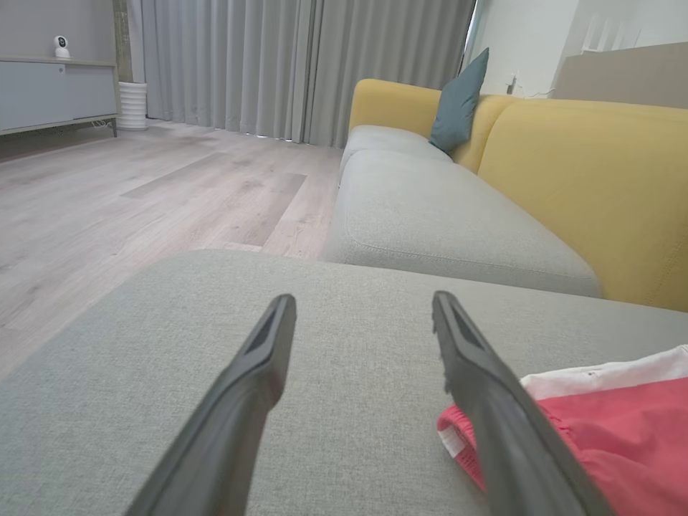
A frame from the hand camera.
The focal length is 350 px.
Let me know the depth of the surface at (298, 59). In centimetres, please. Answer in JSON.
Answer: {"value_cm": 334.3}
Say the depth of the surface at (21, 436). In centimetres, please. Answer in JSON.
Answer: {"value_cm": 22.4}
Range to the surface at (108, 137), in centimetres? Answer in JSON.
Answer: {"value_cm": 262.7}
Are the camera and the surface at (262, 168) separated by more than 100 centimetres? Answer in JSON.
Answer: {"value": true}
